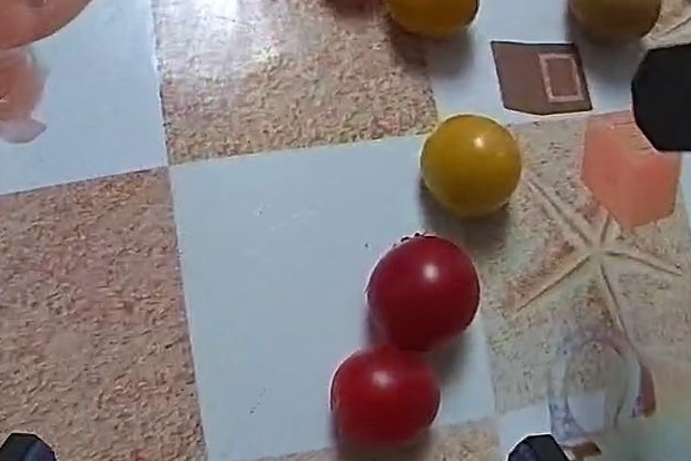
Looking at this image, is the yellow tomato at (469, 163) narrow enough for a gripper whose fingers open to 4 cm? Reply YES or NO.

YES

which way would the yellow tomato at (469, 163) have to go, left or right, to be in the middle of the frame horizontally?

left

